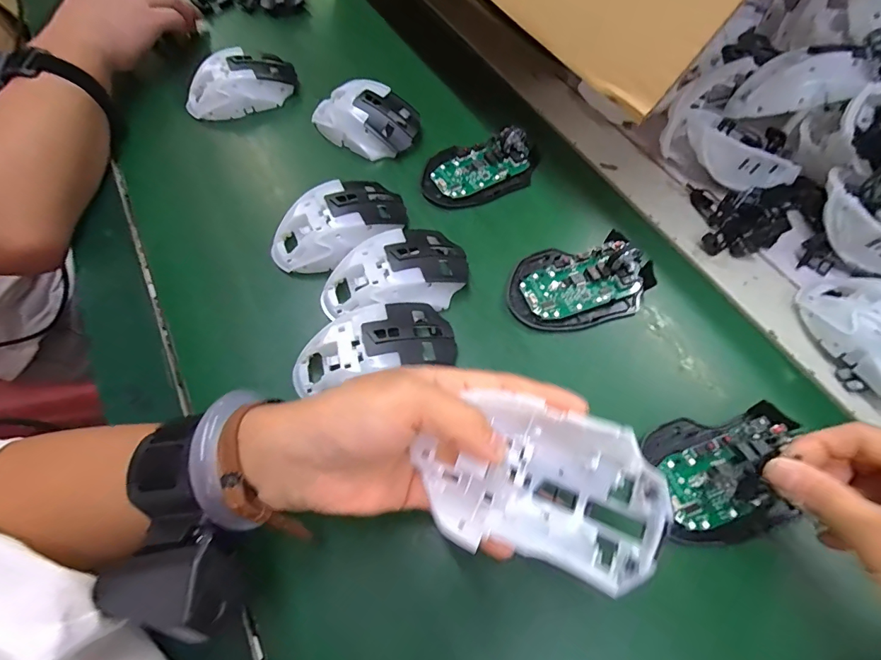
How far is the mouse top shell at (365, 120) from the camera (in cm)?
41.0
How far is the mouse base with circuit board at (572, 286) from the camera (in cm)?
33.0
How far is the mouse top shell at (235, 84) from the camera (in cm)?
43.5
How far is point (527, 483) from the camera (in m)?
0.178
